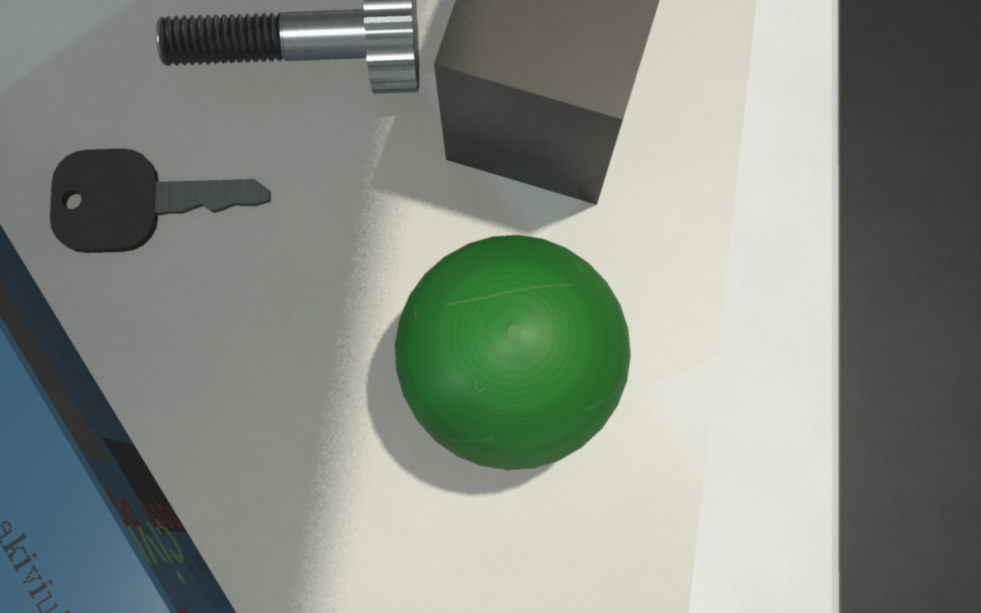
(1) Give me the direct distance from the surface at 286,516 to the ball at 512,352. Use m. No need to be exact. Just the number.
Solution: 0.07
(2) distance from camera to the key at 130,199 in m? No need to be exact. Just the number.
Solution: 0.24
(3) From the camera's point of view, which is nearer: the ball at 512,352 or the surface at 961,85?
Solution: ball at 512,352
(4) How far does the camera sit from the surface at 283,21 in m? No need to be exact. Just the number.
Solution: 0.23
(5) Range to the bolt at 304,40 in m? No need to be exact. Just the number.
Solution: 0.23
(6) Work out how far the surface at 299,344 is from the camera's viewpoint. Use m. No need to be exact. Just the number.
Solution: 0.24
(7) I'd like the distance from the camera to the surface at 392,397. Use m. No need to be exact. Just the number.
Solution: 0.23
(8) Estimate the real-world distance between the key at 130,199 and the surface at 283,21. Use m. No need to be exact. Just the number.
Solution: 0.05
